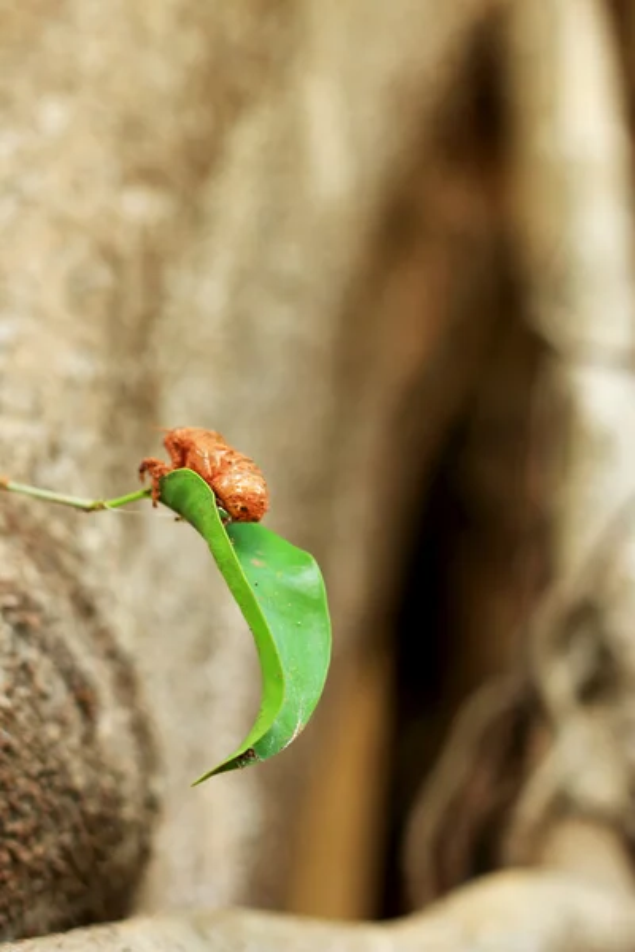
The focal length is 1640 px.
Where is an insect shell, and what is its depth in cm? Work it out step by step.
Location: (221, 470)
Edge pixels: (169, 430), (265, 511)
Span in the image = sqrt((265 - 169)**2 + (511 - 430)**2) = 126 px
True span ~ 2.2 cm
Depth = focal length * true span / span in the image = 1640 * 2.2 / 126 = 28.6 cm
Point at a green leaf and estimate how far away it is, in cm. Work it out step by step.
Location: (269, 616)
Edge pixels: (196, 473), (300, 730)
Span in the image = sqrt((300 - 196)**2 + (730 - 473)**2) = 277 px
True span ~ 4.5 cm
Depth = focal length * true span / span in the image = 1640 * 4.5 / 277 = 26.6 cm
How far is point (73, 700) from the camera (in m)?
0.345
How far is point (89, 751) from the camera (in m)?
0.346
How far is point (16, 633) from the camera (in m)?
0.325
